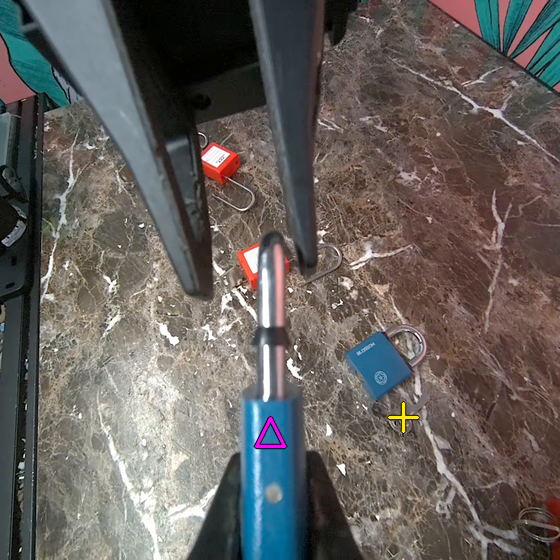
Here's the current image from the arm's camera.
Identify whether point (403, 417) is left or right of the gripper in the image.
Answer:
Right.
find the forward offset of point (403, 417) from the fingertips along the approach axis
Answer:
Roughly 0.130 m.
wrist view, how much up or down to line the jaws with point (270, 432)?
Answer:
0.039 m up.
